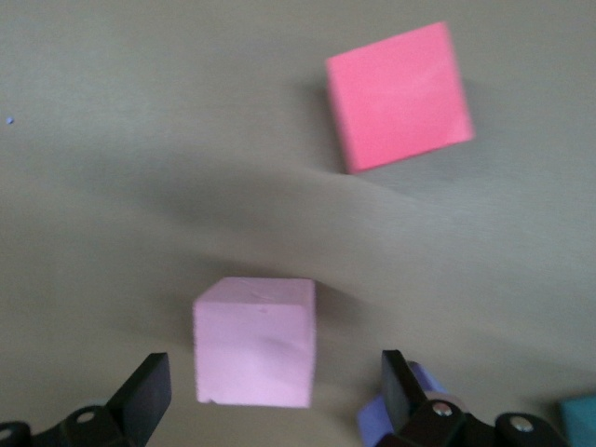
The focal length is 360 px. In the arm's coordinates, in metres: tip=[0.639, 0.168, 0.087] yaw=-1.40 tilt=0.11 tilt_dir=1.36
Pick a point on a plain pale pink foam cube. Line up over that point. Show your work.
Plain pale pink foam cube: at (255, 328)
Going straight down, the gripper lands at: (285, 331)
Offset right in the image ≈ -0.016 m
Offset up in the image ≈ 0.001 m
Image right, in the arm's axes = (cos(yaw), sin(yaw)) = (cos(-1.40), sin(-1.40)) = (0.170, -0.985)
Image up, in the arm's axes = (-sin(yaw), cos(yaw)) = (0.985, 0.170)
Move = offset right * image right + offset up * image up = -0.016 * (0.170, -0.985) + 0.001 * (0.985, 0.170) = (-0.002, 0.016) m
Target = tip + move = (0.639, 0.168) + (-0.002, 0.016) = (0.637, 0.184) m
Length of the move = sqrt((-0.002)^2 + 0.016^2) = 0.016 m
Lined up already (within 0.02 m)? 0.016 < 0.02, so yes
